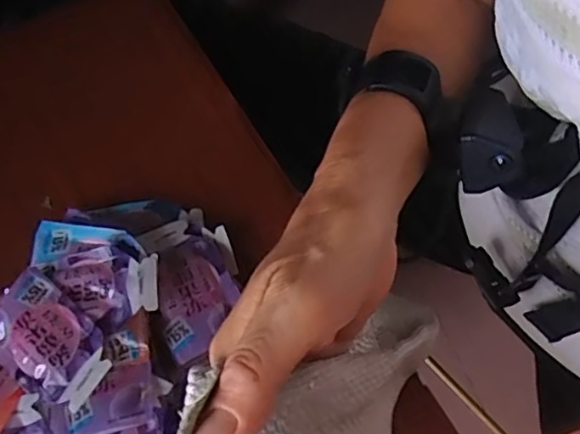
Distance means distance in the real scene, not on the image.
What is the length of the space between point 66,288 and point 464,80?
0.825 ft

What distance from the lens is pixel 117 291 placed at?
314 mm

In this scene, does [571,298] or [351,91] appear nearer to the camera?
[351,91]

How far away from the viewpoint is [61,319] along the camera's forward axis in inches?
12.20

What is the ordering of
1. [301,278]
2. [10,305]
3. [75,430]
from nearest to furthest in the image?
[301,278] → [75,430] → [10,305]

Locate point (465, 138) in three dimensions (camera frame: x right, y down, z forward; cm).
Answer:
(8.5, -3.8, 28.2)

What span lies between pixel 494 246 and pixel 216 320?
0.600ft

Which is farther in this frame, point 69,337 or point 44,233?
point 44,233

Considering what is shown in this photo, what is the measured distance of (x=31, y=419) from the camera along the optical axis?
297mm

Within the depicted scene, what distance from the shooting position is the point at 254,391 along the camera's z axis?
184mm

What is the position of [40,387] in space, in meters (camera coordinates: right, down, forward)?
(-0.126, 0.086, 0.301)

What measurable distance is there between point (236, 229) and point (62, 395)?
0.412 feet

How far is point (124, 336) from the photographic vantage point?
30.3 centimetres

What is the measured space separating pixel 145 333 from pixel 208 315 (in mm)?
33

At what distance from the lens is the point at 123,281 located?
0.314 meters

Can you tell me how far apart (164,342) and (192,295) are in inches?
1.12

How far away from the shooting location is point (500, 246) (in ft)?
1.200

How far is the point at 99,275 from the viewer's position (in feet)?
1.045

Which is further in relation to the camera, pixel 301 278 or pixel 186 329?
pixel 186 329

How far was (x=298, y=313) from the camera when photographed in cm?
19.5

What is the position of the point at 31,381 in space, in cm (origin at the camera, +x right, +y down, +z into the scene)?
(-13.1, 8.4, 30.3)

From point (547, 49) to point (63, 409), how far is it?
281 millimetres

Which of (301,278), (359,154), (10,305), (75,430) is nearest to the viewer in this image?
(301,278)
